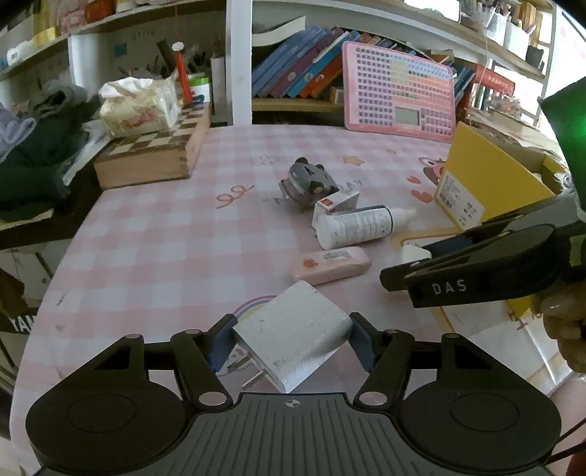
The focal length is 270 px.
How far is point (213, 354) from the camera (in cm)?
10.0
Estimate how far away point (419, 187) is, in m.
0.371
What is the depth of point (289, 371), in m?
0.114
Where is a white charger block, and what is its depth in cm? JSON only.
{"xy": [297, 329], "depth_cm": 12.8}
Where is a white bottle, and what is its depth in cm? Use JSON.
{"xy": [342, 229], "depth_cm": 23.8}
